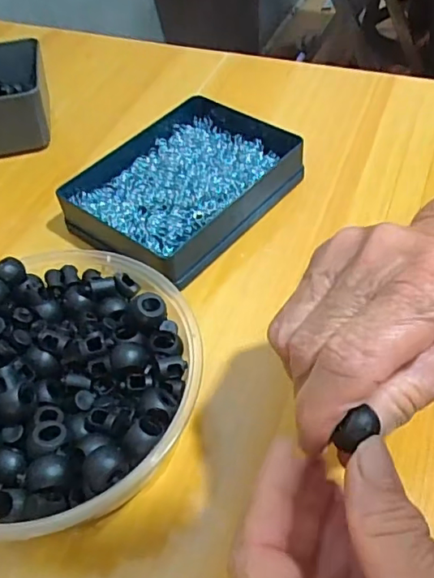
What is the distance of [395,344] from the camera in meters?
0.172

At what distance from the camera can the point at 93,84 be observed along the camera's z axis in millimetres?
521

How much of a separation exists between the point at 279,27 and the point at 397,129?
144.3 cm

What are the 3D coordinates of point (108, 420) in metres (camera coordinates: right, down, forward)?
(-0.046, 0.056, 0.229)

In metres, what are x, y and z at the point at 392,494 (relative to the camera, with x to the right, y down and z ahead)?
(0.055, 0.064, 0.164)

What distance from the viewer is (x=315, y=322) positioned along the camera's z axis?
19.2 cm

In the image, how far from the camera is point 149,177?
391 mm

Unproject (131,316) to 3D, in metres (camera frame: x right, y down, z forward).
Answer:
(-0.043, 0.014, 0.269)

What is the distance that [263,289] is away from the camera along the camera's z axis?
0.340 metres

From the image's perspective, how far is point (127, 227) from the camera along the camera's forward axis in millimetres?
364

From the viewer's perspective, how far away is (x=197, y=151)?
39.9 cm

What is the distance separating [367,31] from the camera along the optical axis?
4.291ft

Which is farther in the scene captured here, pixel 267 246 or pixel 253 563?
pixel 267 246

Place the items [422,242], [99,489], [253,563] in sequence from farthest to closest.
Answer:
[99,489]
[422,242]
[253,563]

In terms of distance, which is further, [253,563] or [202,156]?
[202,156]

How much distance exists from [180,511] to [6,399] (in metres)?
0.095

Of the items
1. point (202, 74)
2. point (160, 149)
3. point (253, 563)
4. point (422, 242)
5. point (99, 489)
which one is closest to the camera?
point (253, 563)

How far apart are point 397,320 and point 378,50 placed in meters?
1.361

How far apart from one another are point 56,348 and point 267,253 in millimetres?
164

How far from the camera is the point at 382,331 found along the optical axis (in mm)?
173

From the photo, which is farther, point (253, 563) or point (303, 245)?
point (303, 245)

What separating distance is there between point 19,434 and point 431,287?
0.181 metres

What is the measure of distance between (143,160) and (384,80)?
234mm
